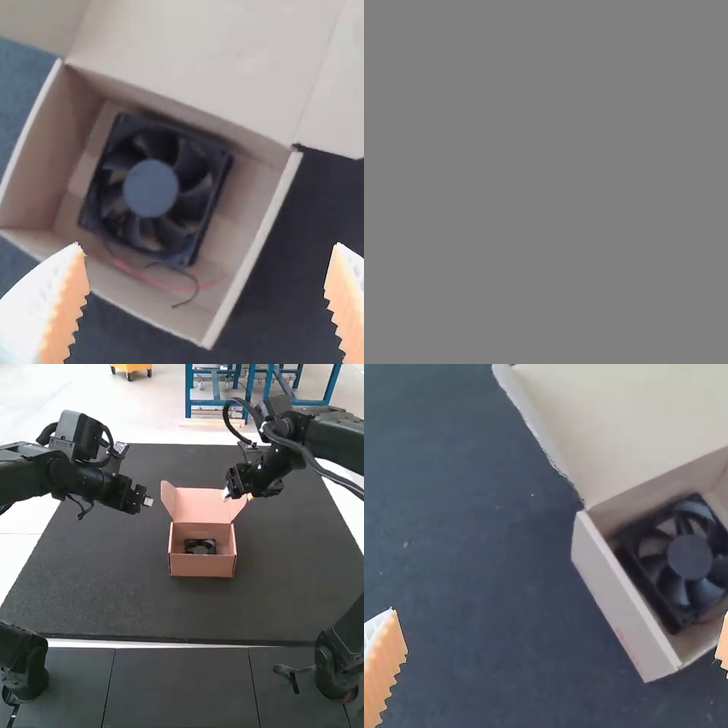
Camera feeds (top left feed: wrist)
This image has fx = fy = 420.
Which one's further back, the open cardboard box at (30,163) or the lid at (204,61)? -> For the open cardboard box at (30,163) versus the lid at (204,61), the deeper object is the open cardboard box.
the depth at the cooling fan at (152,190)? -> The cooling fan at (152,190) has a depth from the camera of 30.3 cm.
Work out how far pixel (99,159) is from the camera's viewpoint. -> From the viewpoint of this photo, pixel (99,159) is 31.6 cm away.
How far away does pixel (278,336) sit from the point where this was shot? -> The distance from the camera to pixel (278,336) is 30.3 cm.
